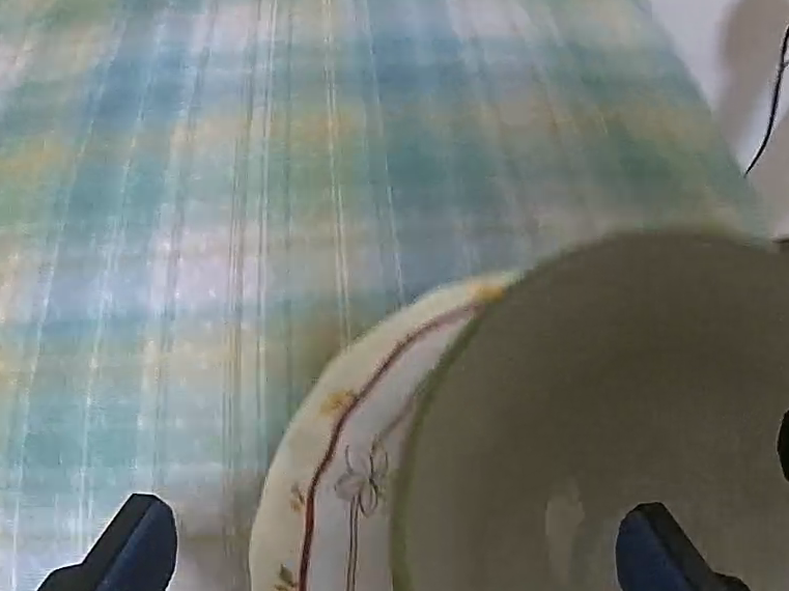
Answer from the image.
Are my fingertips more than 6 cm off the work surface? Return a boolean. True
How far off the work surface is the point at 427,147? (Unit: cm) 0.0
